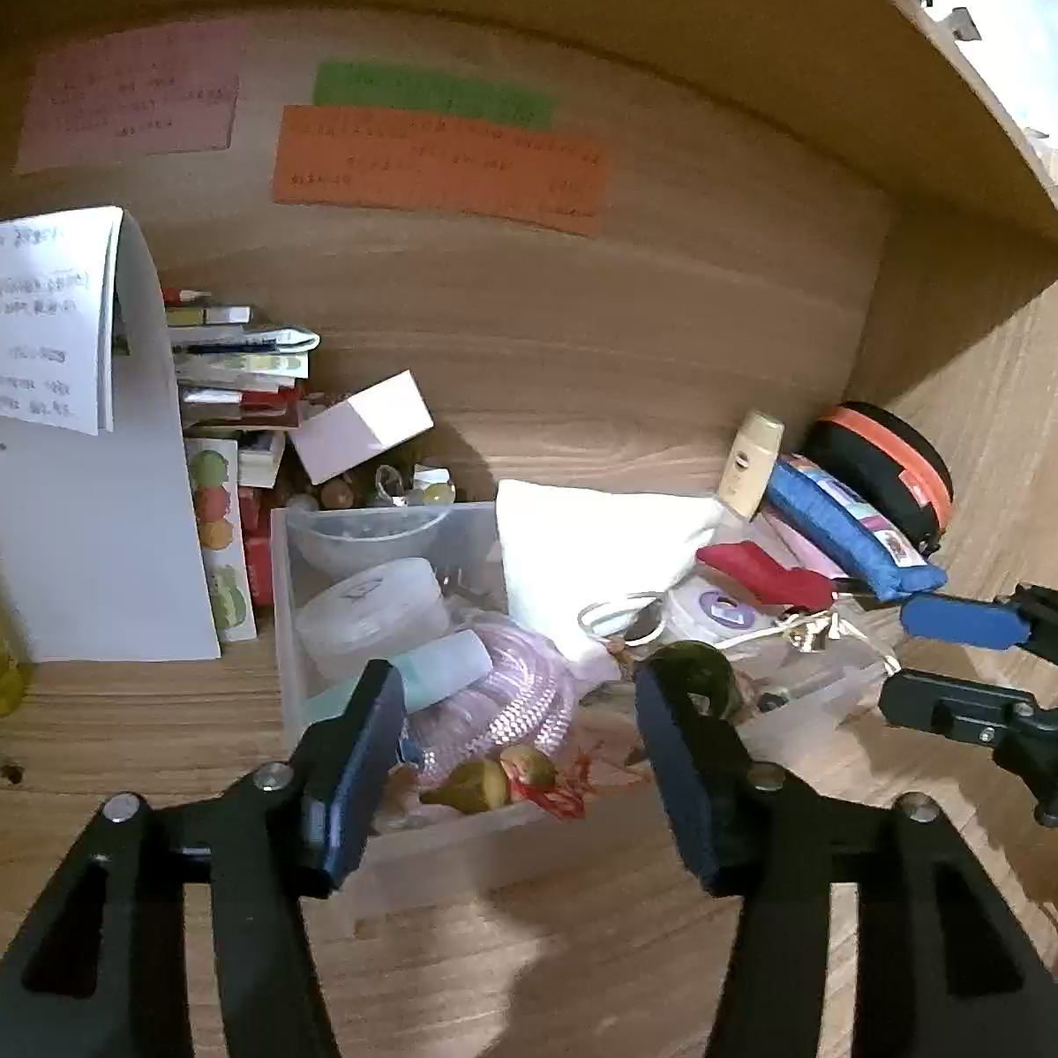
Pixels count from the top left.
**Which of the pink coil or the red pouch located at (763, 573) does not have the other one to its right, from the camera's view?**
the red pouch

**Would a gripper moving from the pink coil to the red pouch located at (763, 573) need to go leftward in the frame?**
no

